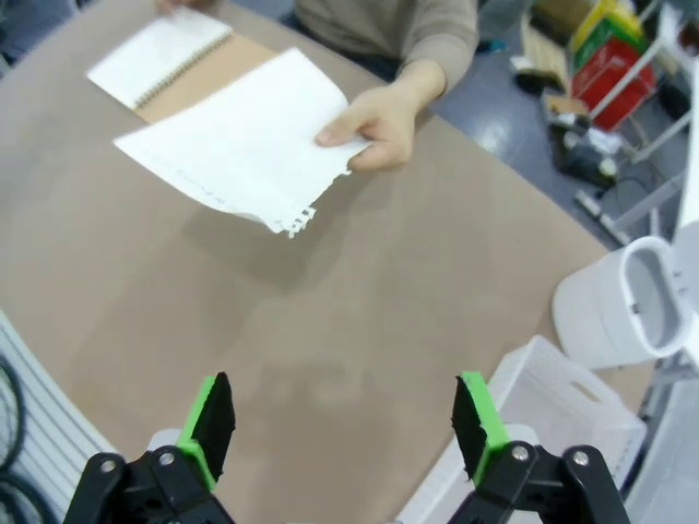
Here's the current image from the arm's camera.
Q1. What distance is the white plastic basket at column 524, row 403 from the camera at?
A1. about 42.5 cm

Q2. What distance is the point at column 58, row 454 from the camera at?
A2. about 45.3 cm

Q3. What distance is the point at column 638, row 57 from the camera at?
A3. about 144.2 cm

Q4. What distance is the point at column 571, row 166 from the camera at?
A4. about 164.2 cm

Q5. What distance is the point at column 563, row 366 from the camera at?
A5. about 37.5 cm

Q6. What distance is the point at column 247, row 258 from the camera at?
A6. about 43.4 cm

